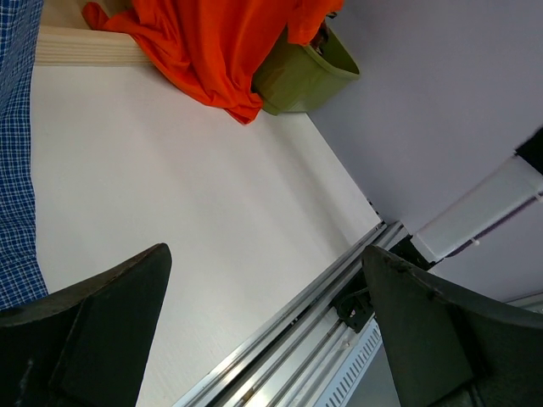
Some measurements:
Query: Is the spot at 15,170 positioned less than 700 mm from the arm's fingertips? Yes or no?
Result: Yes
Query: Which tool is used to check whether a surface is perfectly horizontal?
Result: A spirit level
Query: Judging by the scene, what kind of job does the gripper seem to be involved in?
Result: Handling or sorting cloth
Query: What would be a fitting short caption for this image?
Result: Gripper above a white table with colorful cloth
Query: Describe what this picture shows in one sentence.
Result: A dark two-fingered gripper is held over a white tabletop with orange fabric draped by a green container, blue checked cloth at the left, and metal rails along the table's edge.
